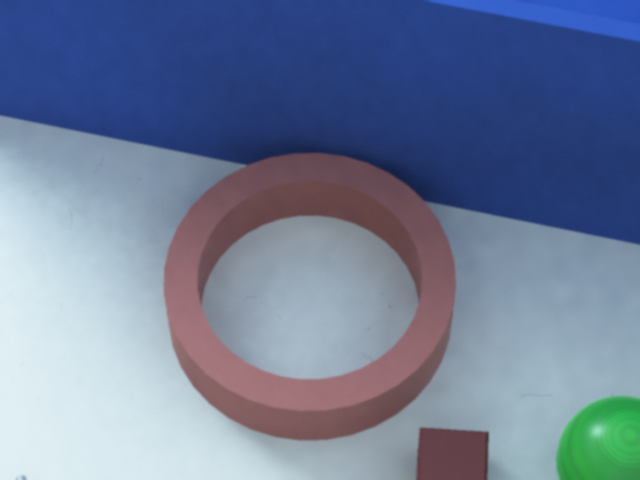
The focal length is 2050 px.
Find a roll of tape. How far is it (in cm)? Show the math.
Pixel: (309, 196)
Edges: (164, 297), (454, 297)
Size in the image = 454 - 164 = 290 px
Real size ≈ 9.7 cm
Distance from the camera = focal length × real size / size in the image = 2050 × 9.7 / 290 = 68.6 cm
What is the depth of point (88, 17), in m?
0.682
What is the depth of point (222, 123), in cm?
72.0
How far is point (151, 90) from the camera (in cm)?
71.2
